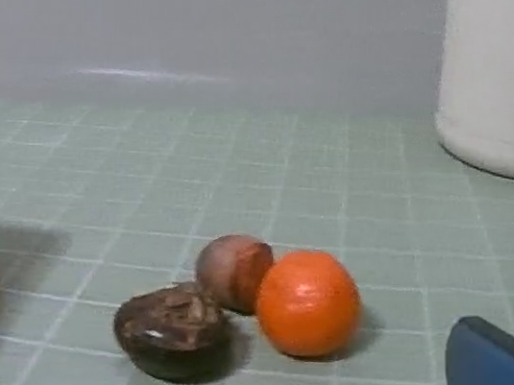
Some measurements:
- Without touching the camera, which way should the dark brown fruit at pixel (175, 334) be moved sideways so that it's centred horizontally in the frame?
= right
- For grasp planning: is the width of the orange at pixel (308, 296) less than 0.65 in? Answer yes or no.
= no
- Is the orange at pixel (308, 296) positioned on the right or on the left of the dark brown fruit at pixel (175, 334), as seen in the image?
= right
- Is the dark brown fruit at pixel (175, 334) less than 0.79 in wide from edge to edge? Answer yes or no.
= no
